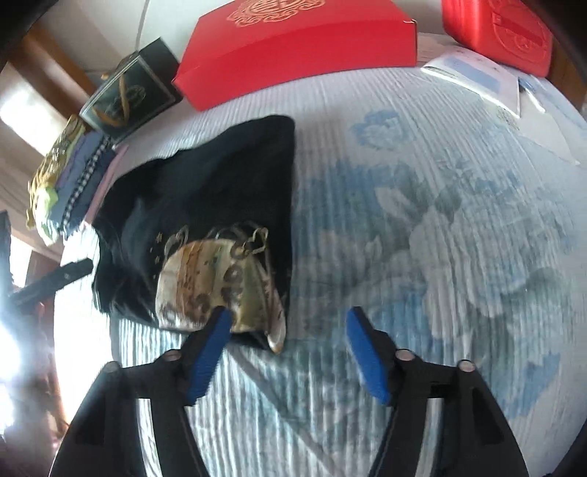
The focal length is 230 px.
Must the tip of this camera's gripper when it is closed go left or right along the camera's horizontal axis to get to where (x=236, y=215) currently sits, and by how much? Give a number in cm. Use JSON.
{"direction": "left", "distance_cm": 4.3}

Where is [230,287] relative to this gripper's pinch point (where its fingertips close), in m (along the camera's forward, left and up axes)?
(0.017, 0.042, 0.010)

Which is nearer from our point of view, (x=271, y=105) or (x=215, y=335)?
(x=215, y=335)

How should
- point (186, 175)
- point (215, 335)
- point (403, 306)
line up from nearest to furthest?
point (215, 335) < point (403, 306) < point (186, 175)

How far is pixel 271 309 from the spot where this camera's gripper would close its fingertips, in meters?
0.020

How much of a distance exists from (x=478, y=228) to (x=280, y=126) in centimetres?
20.1

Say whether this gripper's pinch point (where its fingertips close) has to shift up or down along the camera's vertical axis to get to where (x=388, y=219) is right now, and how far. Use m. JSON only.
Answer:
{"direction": "up", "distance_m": 0.057}

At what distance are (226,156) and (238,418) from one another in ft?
0.744

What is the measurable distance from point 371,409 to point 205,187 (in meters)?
0.219

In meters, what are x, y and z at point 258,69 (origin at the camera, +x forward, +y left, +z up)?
(0.238, 0.045, 0.247)

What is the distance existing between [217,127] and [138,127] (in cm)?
32.2

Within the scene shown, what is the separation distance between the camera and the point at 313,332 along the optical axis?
145 mm

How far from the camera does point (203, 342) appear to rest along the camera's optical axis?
0.273 feet

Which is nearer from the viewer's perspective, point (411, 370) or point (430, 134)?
point (411, 370)

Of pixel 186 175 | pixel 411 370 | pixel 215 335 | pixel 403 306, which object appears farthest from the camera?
pixel 186 175

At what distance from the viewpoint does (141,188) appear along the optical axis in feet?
0.758

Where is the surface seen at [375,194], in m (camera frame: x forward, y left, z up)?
(0.168, -0.067, 0.043)

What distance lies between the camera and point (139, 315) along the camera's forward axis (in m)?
0.166

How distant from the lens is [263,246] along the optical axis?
15.6 centimetres

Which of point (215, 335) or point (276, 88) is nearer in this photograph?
point (215, 335)

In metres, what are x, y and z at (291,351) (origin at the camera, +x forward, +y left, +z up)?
(0.144, 0.000, -0.071)

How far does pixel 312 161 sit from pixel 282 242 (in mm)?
89

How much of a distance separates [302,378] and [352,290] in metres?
0.070

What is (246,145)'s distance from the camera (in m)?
0.196

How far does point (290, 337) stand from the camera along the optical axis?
0.148 meters

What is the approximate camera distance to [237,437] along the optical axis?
0.127 metres

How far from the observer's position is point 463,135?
159 mm
